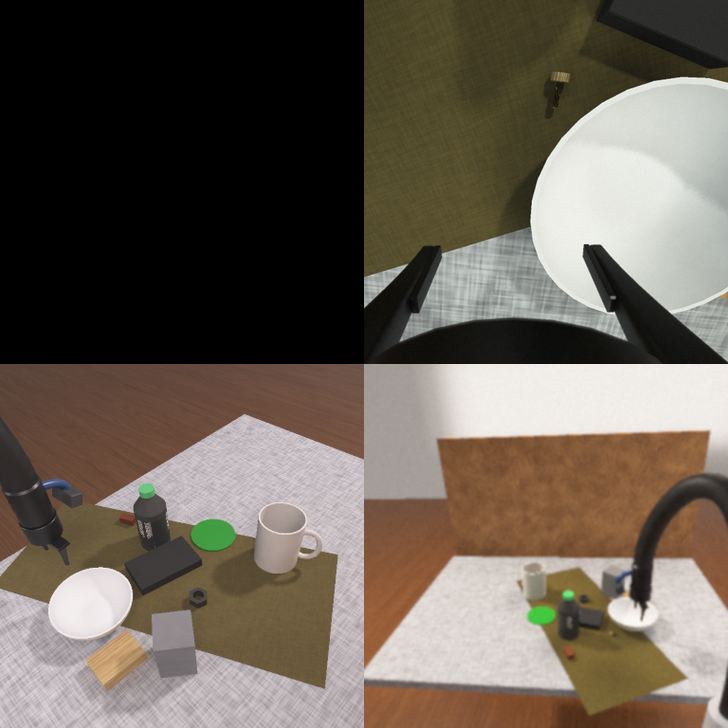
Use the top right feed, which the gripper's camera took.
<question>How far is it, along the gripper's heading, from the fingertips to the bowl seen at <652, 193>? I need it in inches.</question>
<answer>3.7</answer>
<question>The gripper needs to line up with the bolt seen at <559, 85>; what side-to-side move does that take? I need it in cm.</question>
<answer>right: 3.0</answer>
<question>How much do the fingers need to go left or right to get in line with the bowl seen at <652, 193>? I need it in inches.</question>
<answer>right: 4.1</answer>
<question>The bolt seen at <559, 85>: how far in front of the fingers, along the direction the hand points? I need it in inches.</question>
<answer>3.5</answer>
